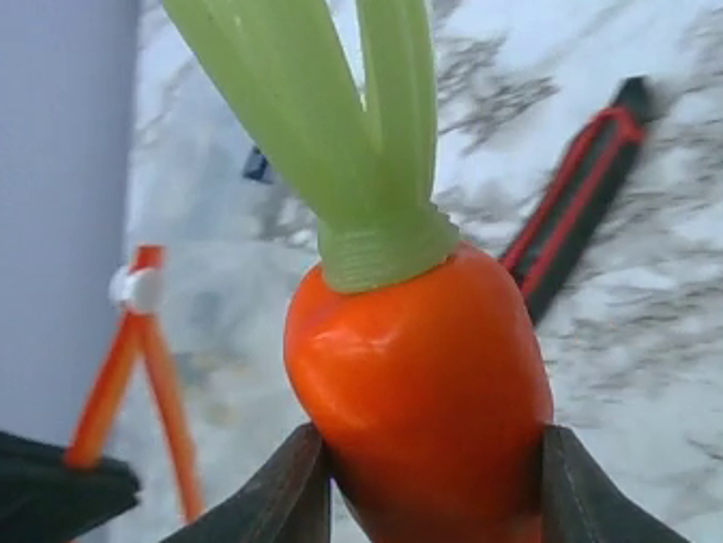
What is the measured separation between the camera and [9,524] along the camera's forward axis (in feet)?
1.061

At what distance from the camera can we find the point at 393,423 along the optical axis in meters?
0.125

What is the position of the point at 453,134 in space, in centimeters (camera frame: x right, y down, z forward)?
(5.4, -7.9, 49.4)

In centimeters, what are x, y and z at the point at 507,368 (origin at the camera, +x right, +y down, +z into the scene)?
(2.2, 1.5, 12.7)

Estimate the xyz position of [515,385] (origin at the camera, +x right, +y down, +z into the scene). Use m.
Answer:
(0.024, 0.018, 0.128)

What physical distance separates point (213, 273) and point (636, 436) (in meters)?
0.357

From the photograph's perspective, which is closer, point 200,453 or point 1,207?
point 200,453

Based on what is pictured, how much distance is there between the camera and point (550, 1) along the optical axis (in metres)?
0.446

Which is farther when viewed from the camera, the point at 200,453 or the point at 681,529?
the point at 200,453

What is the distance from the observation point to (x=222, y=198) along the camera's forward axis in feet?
2.060

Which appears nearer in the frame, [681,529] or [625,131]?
[681,529]

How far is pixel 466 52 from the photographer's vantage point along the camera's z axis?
495 millimetres

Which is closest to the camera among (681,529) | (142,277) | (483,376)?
(483,376)

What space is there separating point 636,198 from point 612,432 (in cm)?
10.9

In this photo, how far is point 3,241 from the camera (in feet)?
2.804

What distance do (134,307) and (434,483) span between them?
0.596 ft

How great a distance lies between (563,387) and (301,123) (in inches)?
12.39

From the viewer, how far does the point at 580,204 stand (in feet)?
1.277

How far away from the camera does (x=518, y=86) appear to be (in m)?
0.456

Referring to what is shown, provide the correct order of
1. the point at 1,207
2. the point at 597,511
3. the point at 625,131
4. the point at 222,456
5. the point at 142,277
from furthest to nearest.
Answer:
1. the point at 1,207
2. the point at 222,456
3. the point at 625,131
4. the point at 142,277
5. the point at 597,511

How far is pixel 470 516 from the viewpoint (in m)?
0.131

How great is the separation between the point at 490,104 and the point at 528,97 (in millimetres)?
29

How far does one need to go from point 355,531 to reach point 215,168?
11.02 inches
